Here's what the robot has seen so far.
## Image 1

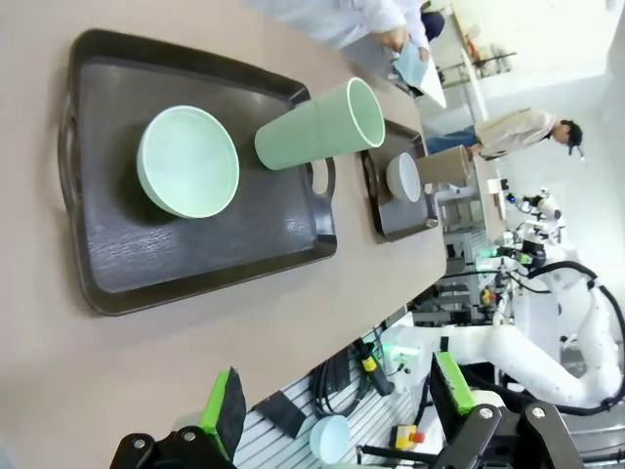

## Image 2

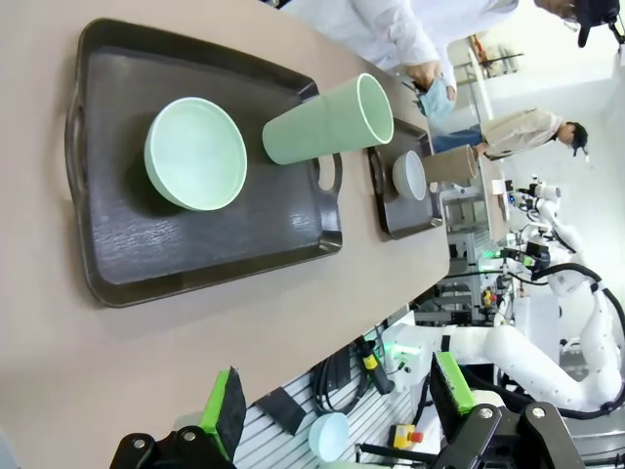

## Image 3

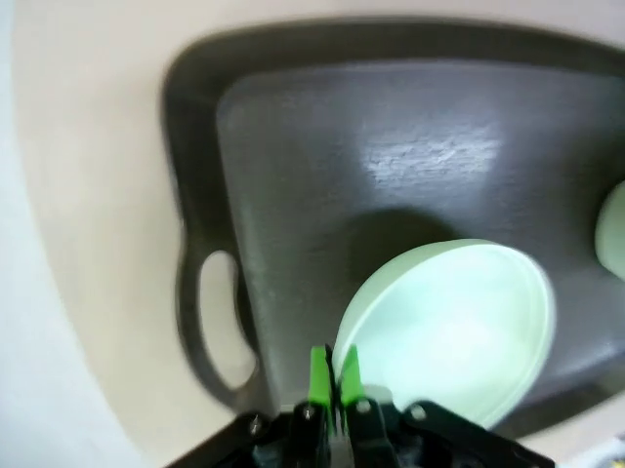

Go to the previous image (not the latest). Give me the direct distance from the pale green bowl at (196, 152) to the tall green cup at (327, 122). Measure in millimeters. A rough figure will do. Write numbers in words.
One hundred fifty-nine millimetres.

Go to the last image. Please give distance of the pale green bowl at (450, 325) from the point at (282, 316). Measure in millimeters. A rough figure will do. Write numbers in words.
Ninety-one millimetres.

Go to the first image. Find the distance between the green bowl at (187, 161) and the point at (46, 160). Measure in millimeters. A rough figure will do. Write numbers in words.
One hundred fifty-six millimetres.

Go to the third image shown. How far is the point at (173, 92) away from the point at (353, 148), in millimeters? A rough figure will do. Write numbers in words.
Ninety millimetres.

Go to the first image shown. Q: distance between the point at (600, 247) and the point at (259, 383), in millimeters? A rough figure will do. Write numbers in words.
Four thousand seven hundred fifty-nine millimetres.

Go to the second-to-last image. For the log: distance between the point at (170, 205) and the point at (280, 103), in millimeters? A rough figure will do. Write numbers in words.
Three hundred five millimetres.

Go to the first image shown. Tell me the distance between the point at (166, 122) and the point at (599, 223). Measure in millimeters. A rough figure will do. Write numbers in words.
Four thousand eight hundred eighty millimetres.

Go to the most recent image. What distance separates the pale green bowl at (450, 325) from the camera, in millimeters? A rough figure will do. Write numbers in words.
One hundred sixty-nine millimetres.

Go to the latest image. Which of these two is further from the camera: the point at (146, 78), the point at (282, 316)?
The point at (282, 316).

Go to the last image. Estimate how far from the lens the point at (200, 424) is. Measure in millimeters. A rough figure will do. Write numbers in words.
Two hundred seventeen millimetres.

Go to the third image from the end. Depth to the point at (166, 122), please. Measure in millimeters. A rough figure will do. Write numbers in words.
Three hundred forty-four millimetres.

